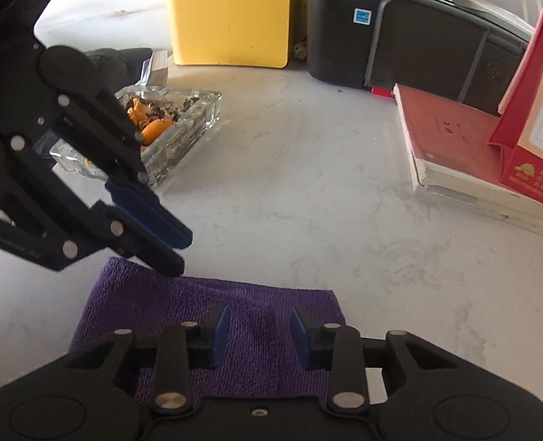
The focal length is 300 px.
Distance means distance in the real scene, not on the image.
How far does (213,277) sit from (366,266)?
0.362 ft

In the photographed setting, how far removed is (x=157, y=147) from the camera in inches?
9.43

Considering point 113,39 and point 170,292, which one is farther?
point 113,39

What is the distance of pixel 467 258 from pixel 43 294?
0.354 meters

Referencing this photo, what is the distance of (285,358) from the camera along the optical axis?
16.2 cm

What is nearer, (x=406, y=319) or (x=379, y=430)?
(x=379, y=430)

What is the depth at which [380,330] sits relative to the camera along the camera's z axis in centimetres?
18.0

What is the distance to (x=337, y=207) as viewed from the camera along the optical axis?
248 mm

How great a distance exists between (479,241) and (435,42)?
25.3cm

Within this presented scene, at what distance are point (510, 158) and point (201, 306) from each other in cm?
30.3

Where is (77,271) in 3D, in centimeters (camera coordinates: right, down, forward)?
(-15.4, 3.8, 20.0)

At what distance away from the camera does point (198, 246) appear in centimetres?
21.9

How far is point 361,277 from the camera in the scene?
20.5cm

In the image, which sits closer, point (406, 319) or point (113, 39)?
point (406, 319)

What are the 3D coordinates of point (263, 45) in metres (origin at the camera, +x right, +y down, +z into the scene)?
(-0.010, -0.270, 0.405)

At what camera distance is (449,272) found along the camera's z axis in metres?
0.209

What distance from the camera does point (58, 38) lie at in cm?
60.0
